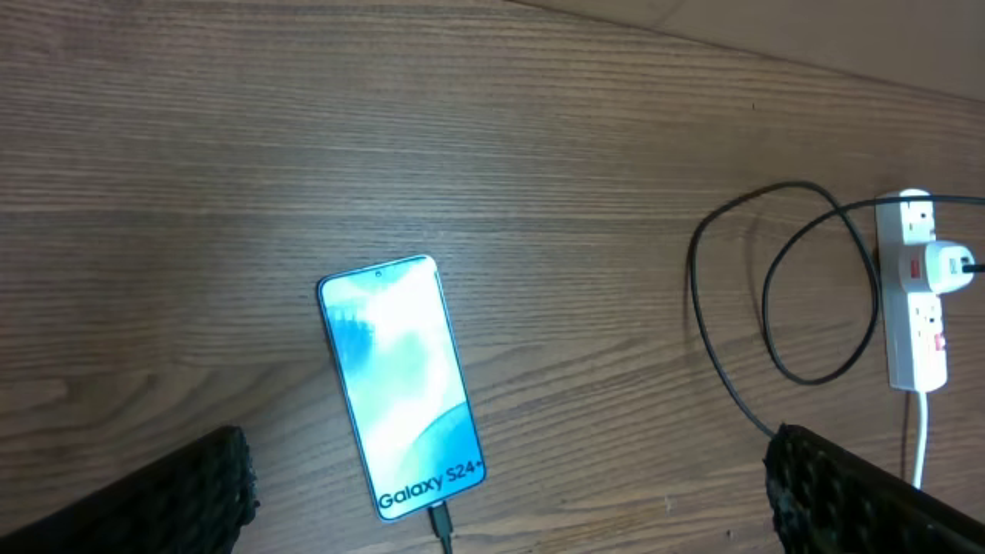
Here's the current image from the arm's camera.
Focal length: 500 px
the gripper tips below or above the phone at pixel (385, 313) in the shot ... below
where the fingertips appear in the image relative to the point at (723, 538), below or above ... above
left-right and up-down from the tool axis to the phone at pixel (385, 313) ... left: 6.8 centimeters and down: 8.6 centimeters
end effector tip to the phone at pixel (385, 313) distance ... 23.0 centimeters
